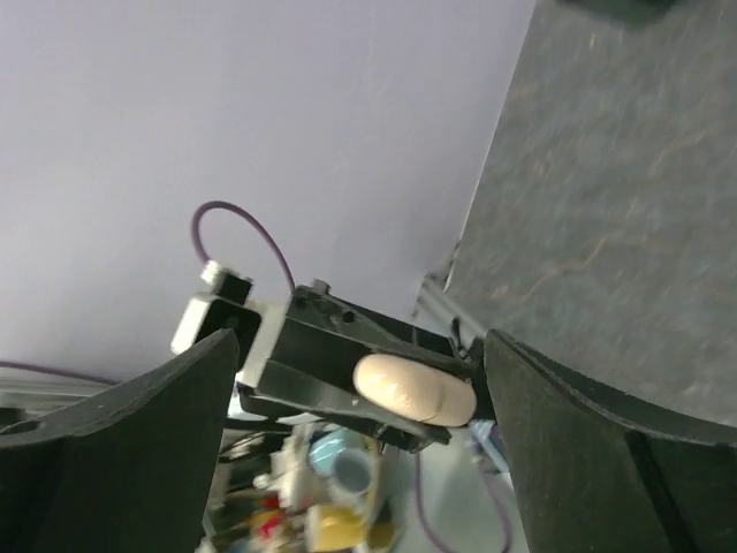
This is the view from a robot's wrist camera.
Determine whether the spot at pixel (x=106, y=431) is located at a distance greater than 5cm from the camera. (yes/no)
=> Yes
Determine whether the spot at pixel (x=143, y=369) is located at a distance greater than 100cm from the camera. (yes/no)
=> No
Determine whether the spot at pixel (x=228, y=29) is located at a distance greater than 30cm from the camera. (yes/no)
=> Yes
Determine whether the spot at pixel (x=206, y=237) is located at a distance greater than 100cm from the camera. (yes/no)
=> No
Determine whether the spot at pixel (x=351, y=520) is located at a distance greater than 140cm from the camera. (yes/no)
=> No
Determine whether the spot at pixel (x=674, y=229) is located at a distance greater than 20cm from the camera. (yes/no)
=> Yes
